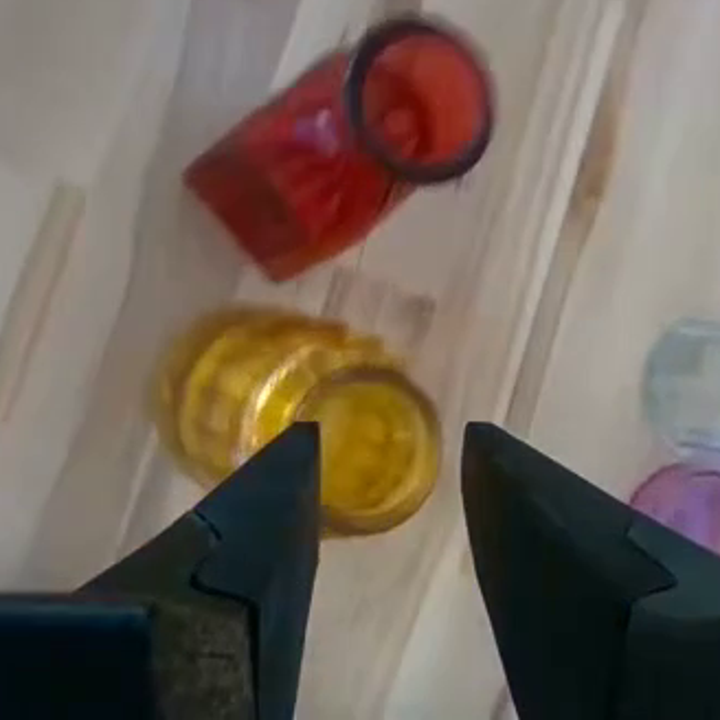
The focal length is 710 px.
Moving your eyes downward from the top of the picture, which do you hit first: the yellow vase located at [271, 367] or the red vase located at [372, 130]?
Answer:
the red vase
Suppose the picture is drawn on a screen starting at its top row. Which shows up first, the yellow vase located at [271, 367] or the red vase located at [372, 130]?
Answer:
the red vase
